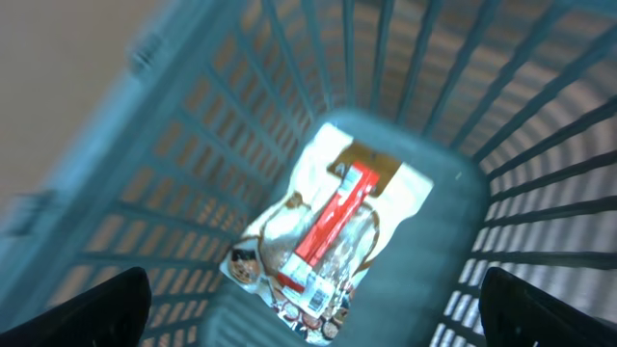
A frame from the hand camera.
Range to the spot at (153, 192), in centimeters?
I'd estimate 22 centimeters.

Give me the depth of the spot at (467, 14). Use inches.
8 inches or so.

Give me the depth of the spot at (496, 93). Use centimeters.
26 centimeters from the camera.

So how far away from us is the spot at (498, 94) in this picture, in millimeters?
Somewhere near 261 millimeters.

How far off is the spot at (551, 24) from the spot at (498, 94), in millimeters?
Roughly 75 millimeters.

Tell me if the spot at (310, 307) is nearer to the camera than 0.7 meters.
yes

